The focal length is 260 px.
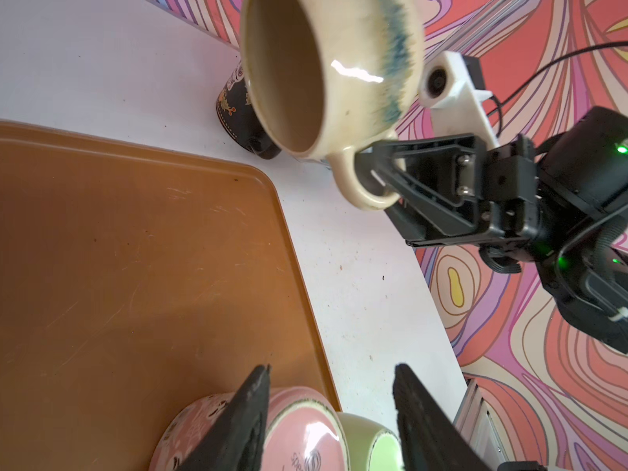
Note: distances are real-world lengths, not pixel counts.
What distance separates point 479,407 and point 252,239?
64.1 centimetres

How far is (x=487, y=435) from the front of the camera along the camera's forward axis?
56.5cm

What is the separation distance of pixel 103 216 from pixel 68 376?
0.113 meters

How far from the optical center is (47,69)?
0.248 metres

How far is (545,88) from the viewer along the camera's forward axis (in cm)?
51.7

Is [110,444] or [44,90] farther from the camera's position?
[44,90]

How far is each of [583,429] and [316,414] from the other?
2.283ft

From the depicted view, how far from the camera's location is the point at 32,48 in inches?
9.70

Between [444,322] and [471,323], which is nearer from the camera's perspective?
[471,323]

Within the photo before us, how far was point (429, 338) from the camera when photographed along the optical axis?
543 millimetres

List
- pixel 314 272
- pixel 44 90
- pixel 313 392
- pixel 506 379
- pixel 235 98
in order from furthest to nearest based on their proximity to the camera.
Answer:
pixel 506 379 → pixel 314 272 → pixel 235 98 → pixel 44 90 → pixel 313 392

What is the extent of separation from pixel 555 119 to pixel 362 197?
0.619 metres

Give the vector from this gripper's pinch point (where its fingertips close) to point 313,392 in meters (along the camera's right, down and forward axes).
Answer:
(-0.005, 0.045, 0.077)

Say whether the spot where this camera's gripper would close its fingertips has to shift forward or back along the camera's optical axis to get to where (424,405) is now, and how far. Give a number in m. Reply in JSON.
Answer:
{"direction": "back", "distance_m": 0.024}

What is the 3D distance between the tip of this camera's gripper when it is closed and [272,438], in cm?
7.3

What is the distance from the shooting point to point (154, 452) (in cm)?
19.9

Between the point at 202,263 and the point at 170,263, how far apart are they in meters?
0.029

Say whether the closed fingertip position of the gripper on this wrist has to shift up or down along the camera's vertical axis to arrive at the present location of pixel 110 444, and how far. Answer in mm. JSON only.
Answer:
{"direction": "down", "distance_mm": 80}

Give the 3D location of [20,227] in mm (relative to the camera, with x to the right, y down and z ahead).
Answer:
(-202, -6, 196)

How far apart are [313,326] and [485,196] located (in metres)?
0.241

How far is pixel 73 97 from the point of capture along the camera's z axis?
0.831 feet

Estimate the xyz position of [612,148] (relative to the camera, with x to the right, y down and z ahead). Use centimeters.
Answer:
(20.7, -5.6, 16.7)

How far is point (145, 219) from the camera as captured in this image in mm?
253

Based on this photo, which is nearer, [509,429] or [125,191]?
[125,191]

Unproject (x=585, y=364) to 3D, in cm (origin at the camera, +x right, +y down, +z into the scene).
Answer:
(54.4, 24.3, 49.4)

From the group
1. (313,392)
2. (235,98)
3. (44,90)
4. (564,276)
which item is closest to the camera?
(313,392)

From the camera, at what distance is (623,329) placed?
0.187 m
